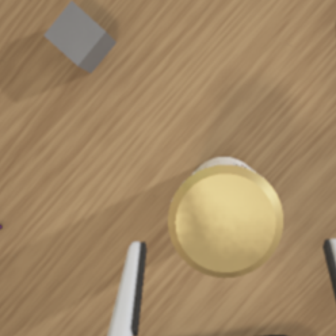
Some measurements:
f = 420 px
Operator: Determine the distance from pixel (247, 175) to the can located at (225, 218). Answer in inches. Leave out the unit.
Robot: 0.9
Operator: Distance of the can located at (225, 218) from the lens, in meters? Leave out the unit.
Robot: 0.184
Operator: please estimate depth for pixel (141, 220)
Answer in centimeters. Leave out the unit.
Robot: 32.6
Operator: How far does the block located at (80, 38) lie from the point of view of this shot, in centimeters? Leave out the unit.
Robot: 29.4
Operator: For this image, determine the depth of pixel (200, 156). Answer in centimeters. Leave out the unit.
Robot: 31.7
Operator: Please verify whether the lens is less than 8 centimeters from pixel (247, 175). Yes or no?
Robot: no
